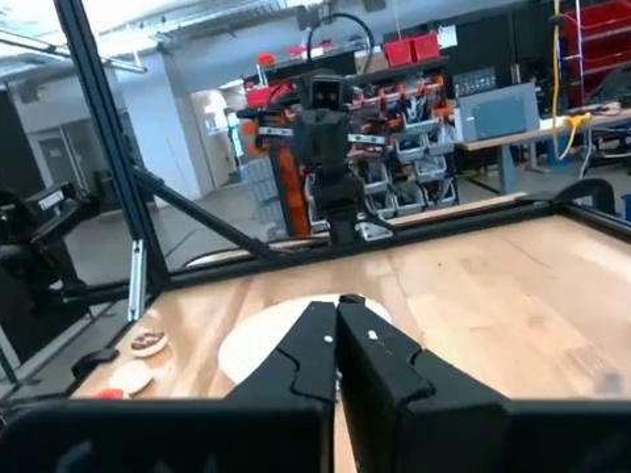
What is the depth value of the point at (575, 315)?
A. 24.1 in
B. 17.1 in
B. 17.1 in
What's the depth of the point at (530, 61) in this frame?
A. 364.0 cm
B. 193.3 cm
A. 364.0 cm
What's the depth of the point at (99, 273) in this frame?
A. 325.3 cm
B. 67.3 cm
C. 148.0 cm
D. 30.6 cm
A. 325.3 cm
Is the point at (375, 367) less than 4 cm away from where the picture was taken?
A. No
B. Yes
A. No
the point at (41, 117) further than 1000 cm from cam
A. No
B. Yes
A. No
